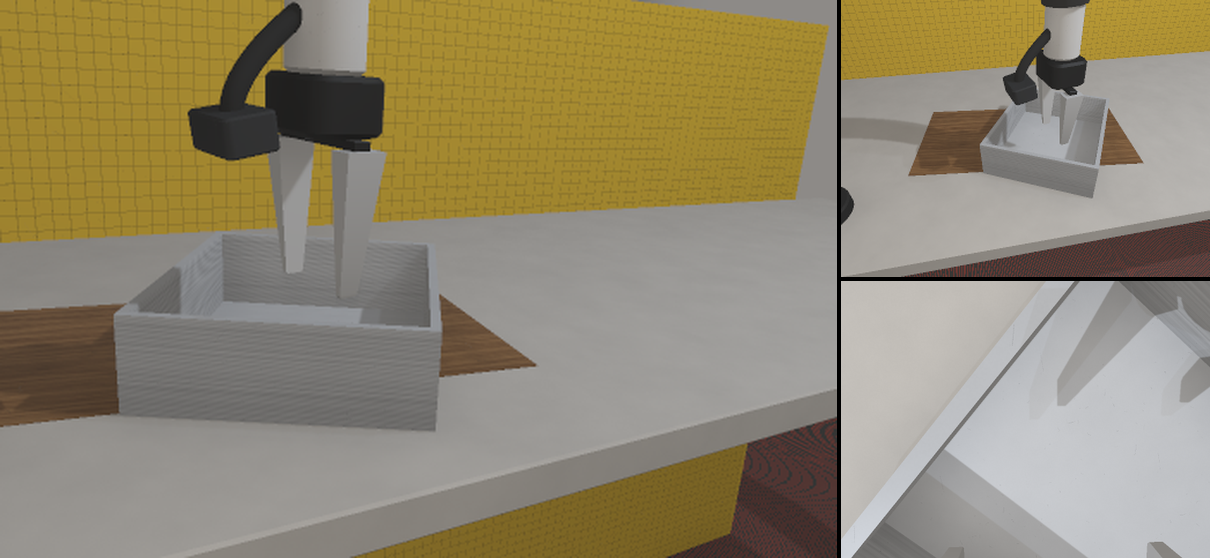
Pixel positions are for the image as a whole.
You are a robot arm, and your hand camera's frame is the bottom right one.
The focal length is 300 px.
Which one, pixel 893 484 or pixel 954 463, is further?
pixel 954 463

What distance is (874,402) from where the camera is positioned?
164 mm

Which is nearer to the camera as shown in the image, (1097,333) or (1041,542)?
(1097,333)

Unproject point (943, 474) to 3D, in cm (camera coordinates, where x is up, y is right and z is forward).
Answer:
(-3.1, -4.7, 16.9)

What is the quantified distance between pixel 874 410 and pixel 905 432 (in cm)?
2.0

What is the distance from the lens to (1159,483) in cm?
17.3

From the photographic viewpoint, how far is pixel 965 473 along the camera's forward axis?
169 mm

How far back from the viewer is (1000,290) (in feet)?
0.511

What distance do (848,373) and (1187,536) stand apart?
0.217 m

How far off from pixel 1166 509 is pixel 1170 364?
8.4 centimetres

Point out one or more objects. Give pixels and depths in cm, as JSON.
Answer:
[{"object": "bin", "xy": [1074, 436], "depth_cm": 16.7}]

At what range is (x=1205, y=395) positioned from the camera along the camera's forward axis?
16.4 centimetres

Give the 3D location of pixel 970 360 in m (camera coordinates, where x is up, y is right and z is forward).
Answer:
(0.032, -0.030, 0.162)

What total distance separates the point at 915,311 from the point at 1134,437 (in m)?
0.137

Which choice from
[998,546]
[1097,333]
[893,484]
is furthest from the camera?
[998,546]

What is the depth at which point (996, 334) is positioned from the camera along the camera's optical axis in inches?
6.28

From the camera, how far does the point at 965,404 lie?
99mm

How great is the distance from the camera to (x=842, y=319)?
0.157m
